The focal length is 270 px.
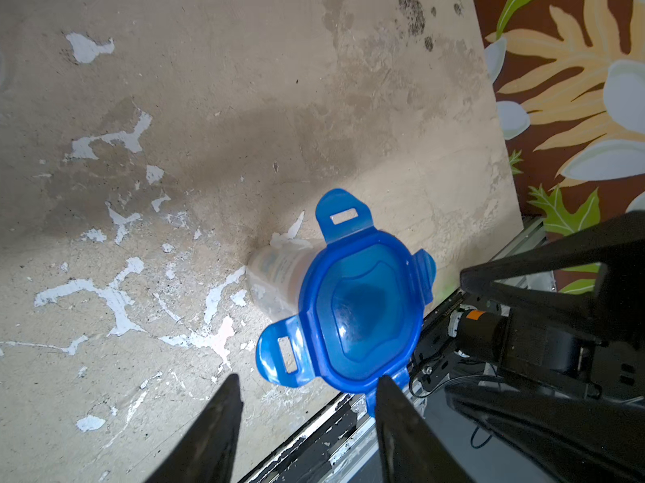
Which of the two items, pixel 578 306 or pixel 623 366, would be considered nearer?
pixel 578 306

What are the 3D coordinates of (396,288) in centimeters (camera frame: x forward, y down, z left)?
(16.5, 2.6, -4.3)

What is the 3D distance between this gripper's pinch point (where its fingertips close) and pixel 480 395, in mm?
72

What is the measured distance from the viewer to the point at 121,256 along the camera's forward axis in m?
0.21

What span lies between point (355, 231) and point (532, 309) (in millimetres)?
108

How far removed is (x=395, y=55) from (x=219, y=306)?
14.26 inches

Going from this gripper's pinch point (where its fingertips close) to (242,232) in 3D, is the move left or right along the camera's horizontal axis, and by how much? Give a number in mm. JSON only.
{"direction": "left", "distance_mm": 74}

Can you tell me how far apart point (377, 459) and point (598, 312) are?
0.31 m

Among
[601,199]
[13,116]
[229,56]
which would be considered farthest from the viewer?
[601,199]

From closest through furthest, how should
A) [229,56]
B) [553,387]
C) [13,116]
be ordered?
[13,116]
[229,56]
[553,387]

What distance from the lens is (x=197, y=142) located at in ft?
0.79

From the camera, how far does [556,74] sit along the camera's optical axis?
457 millimetres

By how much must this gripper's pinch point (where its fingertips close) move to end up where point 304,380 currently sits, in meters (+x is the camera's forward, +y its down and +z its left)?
(0.041, 0.016, 0.004)

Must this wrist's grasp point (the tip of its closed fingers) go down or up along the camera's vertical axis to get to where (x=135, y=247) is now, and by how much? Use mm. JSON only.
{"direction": "up", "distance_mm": 45}

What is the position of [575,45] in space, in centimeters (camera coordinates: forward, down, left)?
(42.9, -27.8, -38.1)

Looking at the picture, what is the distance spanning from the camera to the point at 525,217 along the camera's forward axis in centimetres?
57.4

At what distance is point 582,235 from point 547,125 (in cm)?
48.4

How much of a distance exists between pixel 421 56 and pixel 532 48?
0.23 meters

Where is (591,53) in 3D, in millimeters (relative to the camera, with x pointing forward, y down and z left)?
(419, -261, -395)

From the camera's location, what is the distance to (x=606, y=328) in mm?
148

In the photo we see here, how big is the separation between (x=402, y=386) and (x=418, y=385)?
24.4 cm

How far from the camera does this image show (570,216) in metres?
0.52

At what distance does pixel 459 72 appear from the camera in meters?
0.43

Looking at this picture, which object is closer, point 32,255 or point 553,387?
point 32,255

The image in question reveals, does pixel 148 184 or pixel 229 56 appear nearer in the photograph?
pixel 148 184

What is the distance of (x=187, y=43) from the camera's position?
0.24m

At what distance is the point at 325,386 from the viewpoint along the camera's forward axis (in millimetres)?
313
